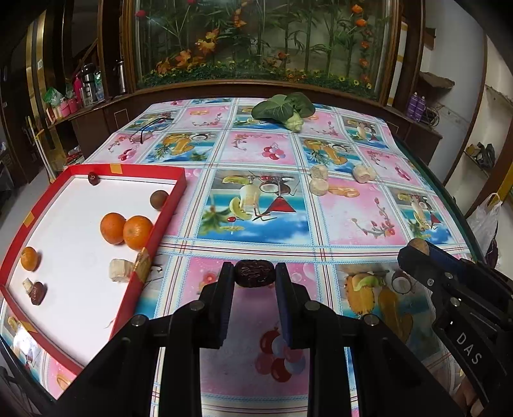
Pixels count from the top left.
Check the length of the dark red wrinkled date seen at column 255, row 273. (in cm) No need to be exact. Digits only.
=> 2
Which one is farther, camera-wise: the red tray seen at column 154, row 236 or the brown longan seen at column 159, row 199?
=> brown longan
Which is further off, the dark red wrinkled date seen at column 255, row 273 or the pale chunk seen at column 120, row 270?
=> pale chunk
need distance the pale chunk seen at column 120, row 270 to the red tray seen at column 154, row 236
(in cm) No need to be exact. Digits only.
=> 5
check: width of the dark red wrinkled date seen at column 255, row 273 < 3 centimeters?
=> Yes
